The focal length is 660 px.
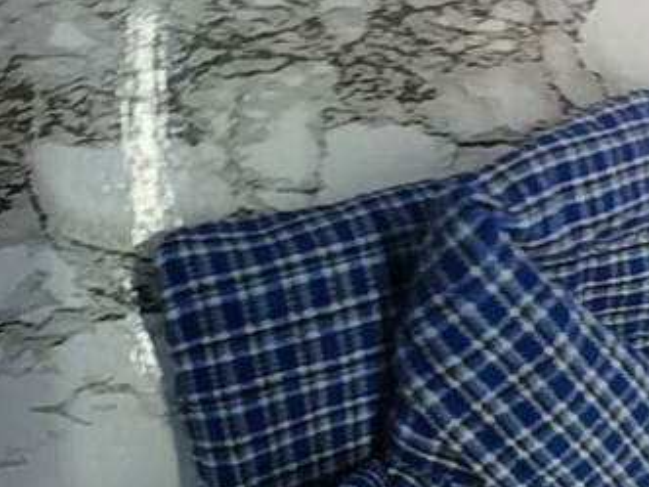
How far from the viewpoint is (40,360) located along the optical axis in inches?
4.50

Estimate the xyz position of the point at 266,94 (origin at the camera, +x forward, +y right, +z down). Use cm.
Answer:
(13.2, -1.2, -3.0)

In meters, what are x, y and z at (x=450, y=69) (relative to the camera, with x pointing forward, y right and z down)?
(0.149, 0.030, -0.041)

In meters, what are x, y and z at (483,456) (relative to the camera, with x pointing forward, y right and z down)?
(0.112, 0.028, 0.038)

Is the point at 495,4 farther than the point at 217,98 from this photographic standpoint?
Yes

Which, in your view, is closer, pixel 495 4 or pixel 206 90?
pixel 206 90

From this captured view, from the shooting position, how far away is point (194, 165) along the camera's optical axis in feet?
0.413

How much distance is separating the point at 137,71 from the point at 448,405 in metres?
0.085

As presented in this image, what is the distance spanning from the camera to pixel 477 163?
15.2cm

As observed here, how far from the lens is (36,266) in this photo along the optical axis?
11.4cm

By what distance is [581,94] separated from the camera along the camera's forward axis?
165 mm

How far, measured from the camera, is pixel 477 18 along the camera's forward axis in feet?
0.499

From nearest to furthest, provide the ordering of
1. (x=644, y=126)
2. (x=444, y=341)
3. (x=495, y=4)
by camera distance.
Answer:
(x=444, y=341)
(x=644, y=126)
(x=495, y=4)

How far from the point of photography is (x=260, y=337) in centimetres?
11.6

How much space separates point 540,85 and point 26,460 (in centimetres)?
14.6

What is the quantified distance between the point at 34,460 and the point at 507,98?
0.133 metres

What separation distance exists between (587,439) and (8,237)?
0.113 m

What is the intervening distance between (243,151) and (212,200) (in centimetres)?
1.2

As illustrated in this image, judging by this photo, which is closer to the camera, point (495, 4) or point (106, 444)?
point (106, 444)

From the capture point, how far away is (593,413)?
111 millimetres

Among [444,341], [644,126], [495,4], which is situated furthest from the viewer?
[495,4]

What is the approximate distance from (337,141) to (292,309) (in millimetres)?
40

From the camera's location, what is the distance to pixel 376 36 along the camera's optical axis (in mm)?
141
